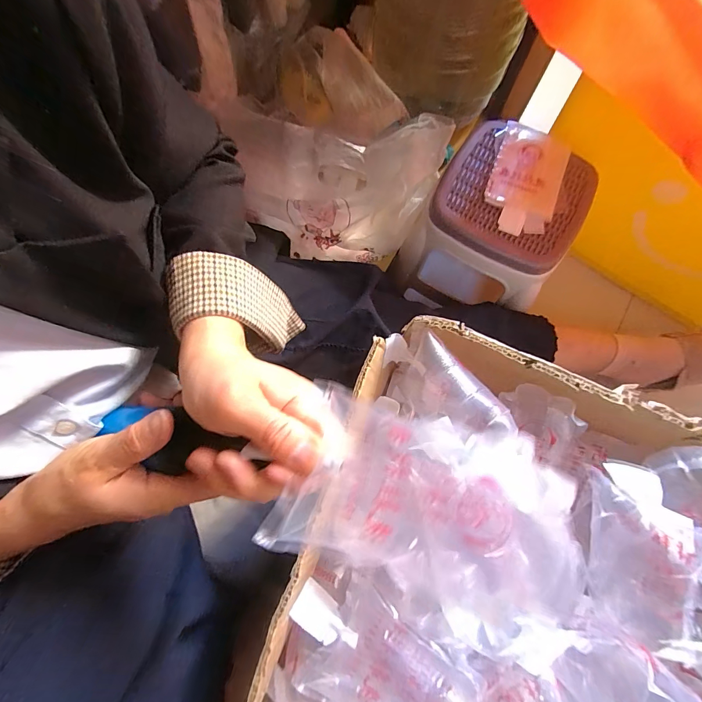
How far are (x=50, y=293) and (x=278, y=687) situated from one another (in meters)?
0.374

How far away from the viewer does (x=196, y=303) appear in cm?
23.2

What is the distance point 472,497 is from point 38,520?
259 mm

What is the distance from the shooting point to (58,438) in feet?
0.769

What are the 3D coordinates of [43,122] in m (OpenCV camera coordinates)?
(-0.133, -0.098, 0.150)

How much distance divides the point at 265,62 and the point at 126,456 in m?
0.787

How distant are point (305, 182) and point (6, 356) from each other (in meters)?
0.416

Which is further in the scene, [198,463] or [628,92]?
[628,92]

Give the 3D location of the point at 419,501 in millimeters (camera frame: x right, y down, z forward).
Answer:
(35, 76, 177)

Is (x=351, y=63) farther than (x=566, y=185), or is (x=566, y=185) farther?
(x=351, y=63)

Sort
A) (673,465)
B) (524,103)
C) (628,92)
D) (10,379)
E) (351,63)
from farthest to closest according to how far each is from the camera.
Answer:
(524,103) → (351,63) → (628,92) → (673,465) → (10,379)

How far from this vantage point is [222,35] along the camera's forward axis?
1.649 feet

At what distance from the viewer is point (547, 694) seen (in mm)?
275

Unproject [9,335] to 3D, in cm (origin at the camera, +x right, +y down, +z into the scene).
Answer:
(-18.1, -0.8, 18.5)

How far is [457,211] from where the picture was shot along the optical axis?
0.517 meters

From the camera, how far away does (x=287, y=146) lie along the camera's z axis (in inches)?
18.82

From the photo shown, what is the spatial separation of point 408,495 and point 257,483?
81 millimetres

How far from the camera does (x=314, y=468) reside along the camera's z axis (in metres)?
0.180

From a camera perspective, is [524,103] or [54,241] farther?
[524,103]

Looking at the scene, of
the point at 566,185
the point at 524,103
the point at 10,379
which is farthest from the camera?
the point at 524,103

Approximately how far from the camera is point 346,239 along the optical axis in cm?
53.6

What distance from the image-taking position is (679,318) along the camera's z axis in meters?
0.697

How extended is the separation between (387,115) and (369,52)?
175mm
